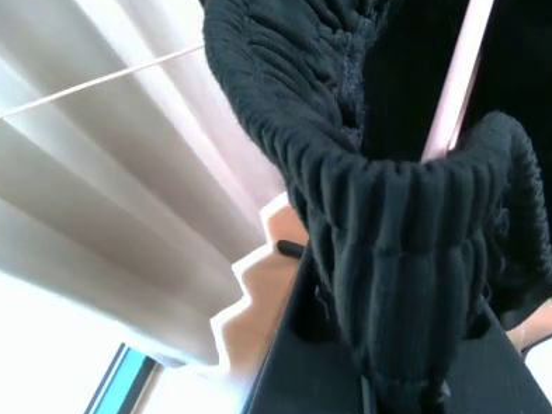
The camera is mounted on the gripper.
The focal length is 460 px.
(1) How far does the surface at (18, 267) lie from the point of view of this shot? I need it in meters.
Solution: 0.722 m.
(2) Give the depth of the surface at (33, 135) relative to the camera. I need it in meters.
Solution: 0.713 m.
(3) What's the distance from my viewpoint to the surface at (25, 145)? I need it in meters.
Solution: 0.702 m.
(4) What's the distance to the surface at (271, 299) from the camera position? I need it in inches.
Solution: 53.8 in.
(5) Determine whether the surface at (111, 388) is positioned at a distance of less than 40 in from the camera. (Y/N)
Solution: N.
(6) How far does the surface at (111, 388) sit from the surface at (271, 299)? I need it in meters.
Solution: 0.500 m.
